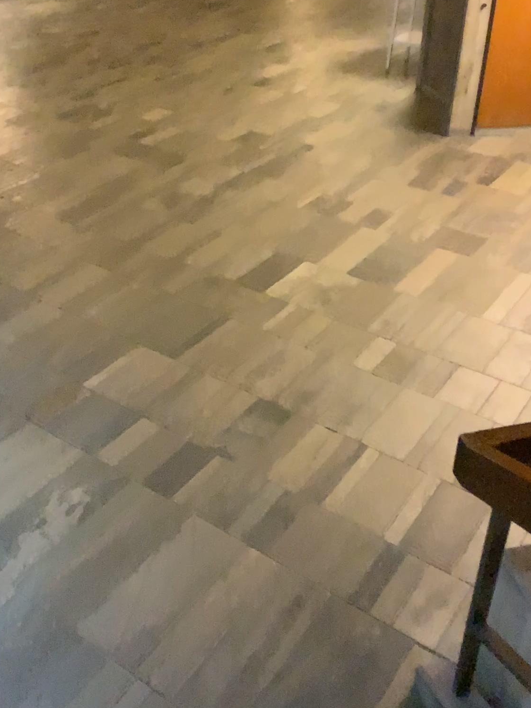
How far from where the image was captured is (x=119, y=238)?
4.64 meters

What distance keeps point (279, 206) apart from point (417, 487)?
254cm

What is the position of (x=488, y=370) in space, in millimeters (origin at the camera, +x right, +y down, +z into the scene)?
(1058, 75, 3573)

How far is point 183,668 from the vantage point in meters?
2.34

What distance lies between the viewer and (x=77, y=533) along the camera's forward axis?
9.07 ft

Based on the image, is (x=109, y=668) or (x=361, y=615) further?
(x=361, y=615)

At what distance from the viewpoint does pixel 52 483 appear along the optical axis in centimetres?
297

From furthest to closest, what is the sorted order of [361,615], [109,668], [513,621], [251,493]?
[251,493] > [361,615] > [109,668] > [513,621]

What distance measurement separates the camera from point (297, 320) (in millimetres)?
3920

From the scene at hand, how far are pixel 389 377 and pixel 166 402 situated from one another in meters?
1.04

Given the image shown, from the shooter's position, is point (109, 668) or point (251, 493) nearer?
point (109, 668)

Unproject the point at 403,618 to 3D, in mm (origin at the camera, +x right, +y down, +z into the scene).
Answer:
(452, 864, 2489)

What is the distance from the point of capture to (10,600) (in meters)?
2.53

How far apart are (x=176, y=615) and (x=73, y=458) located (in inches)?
34.5

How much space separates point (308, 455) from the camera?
310 centimetres

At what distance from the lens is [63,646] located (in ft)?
7.84

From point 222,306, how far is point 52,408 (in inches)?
43.9

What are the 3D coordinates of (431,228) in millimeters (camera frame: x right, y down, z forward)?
(1060, -801, 4771)

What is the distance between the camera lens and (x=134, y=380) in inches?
138

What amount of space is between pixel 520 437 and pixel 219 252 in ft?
9.75

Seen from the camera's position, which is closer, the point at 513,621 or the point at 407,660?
the point at 513,621

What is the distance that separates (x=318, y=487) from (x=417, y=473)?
0.41 metres

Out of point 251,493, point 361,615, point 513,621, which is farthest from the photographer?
point 251,493
